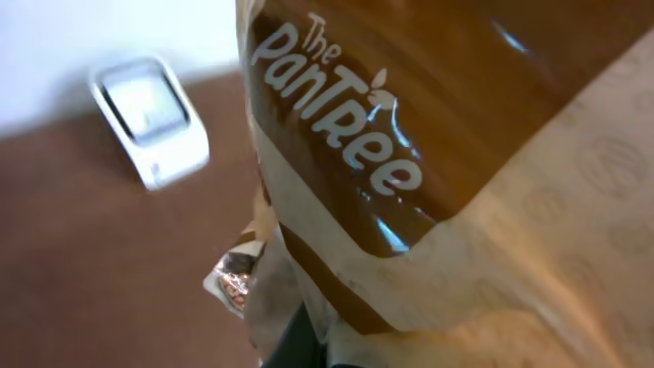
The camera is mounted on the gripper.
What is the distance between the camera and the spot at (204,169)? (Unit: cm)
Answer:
47.1 cm
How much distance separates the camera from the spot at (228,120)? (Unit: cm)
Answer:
52.0 cm
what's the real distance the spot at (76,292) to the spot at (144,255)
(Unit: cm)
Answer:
7.4 cm
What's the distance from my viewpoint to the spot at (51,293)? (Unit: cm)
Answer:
34.9 cm
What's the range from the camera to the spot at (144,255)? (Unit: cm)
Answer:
39.6 cm
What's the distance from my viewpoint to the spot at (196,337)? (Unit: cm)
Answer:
37.6 cm
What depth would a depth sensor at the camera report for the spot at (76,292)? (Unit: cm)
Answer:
35.6 cm
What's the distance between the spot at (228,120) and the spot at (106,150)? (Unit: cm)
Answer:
17.0 cm
